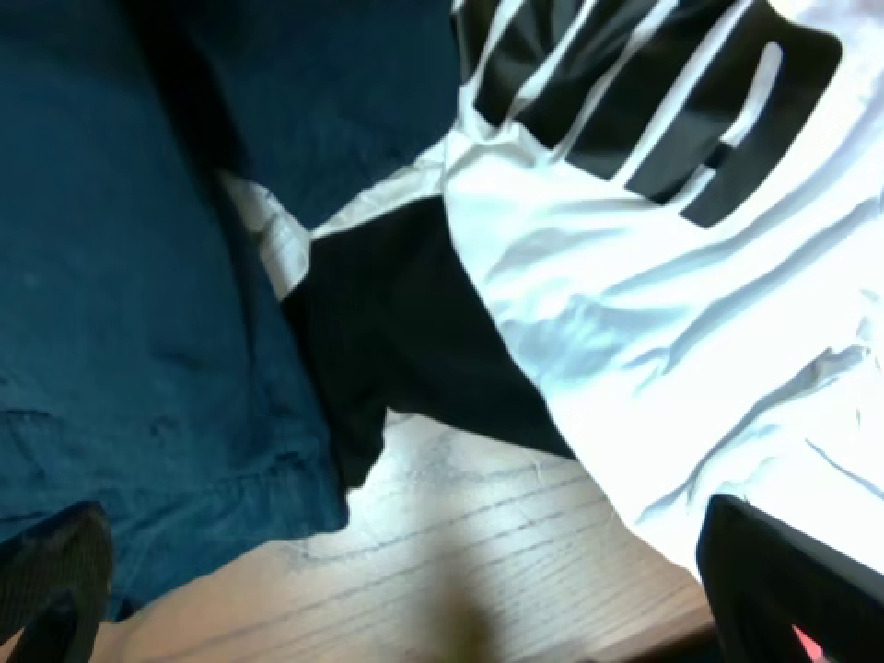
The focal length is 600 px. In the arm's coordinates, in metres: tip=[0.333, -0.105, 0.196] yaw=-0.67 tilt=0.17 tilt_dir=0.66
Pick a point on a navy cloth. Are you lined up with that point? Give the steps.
Navy cloth: at (341, 72)
Going straight down, the gripper lands at: (384, 296)
Gap right in the image ≈ -0.015 m
Gap up in the image ≈ 0.090 m
Image right, in the arm's axes = (cos(yaw), sin(yaw)) = (cos(-0.67), sin(-0.67)) = (0.784, -0.621)
Image up, in the arm's axes = (-sin(yaw), cos(yaw)) = (0.621, 0.784)
Move = gap right × image right + gap up × image up = -0.015 × (0.784, -0.621) + 0.090 × (0.621, 0.784) = (0.044, 0.080) m
Target = tip + move = (0.333, -0.105) + (0.044, 0.080) = (0.377, -0.025) m
Distance to move = √(0.044² + 0.080²) = 0.091 m
Lined up (within 0.02 m)? 0.091 ≥ 0.02, so no
